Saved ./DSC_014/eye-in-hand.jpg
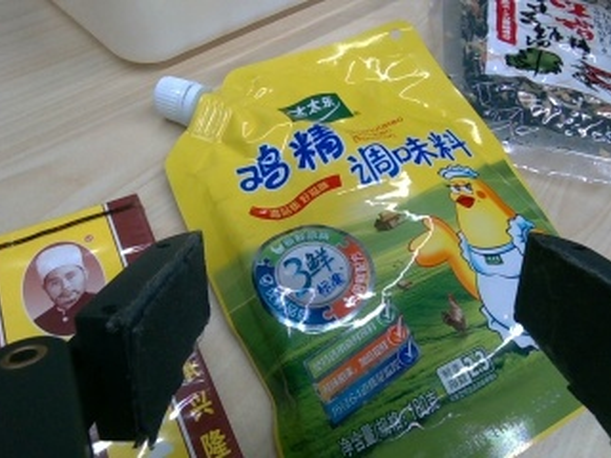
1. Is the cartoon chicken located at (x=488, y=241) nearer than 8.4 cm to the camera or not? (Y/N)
N.
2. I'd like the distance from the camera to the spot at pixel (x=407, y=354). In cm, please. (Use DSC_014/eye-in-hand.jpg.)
12.9 cm.
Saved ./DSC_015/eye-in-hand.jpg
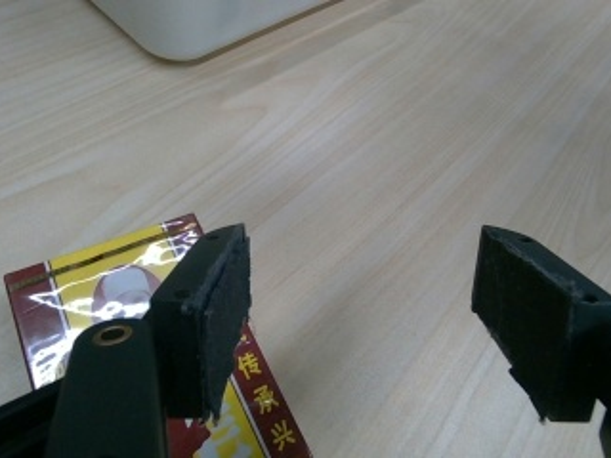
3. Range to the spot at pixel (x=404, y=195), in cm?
20.2 cm.
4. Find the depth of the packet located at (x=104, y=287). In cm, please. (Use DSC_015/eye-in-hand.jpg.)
13.0 cm.
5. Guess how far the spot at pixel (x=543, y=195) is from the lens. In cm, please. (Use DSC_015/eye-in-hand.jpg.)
21.8 cm.
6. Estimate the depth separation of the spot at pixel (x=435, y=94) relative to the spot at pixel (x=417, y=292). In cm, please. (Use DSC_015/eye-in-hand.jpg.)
6.9 cm.
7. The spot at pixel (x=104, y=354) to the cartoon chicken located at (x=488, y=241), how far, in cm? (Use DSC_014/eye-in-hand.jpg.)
13.4 cm.
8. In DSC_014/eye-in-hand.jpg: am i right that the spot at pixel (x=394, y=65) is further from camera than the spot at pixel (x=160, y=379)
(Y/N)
Y.
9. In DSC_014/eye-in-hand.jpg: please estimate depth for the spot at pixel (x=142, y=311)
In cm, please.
6.7 cm.
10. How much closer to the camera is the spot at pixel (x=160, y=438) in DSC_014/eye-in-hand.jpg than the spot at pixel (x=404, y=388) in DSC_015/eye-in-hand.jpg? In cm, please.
4.6 cm.
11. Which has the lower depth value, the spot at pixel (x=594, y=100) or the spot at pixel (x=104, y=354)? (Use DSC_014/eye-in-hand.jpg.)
The spot at pixel (x=104, y=354).
